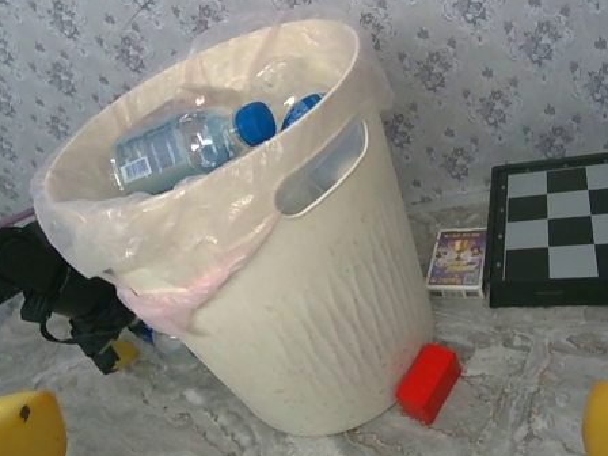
**I need the bottle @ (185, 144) lined up with the gripper without moving the gripper. Should I move it left or right, as it appears in the image?**
Right.

**Is the bin @ (314, 330) out of reach for the gripper fingertips if they can only go 7.3 inches in a straight line?**
Yes.

**Tell me if the small red block @ (426, 387) is on the right or left side of the gripper as shown in the photo.**
Right.

**Moving the bottle toward the small red block @ (426, 387): up or down, as seen in the picture?**
Down.

